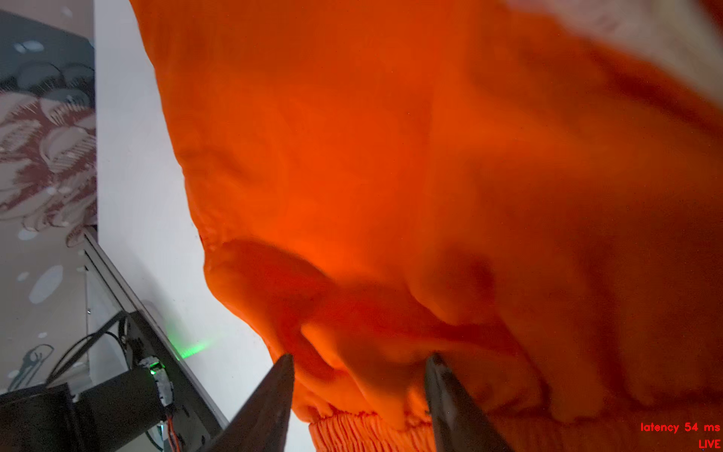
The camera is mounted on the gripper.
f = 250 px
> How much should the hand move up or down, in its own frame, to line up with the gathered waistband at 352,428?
4.6 cm down in the tool frame.
